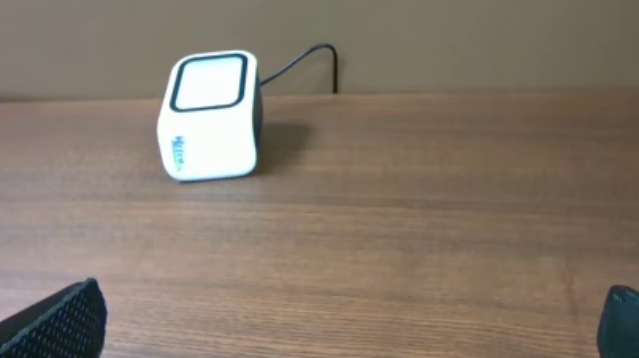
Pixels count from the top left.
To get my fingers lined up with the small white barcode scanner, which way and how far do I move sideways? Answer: 13.3 centimetres to the left
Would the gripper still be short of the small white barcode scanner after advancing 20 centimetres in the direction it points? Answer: Yes
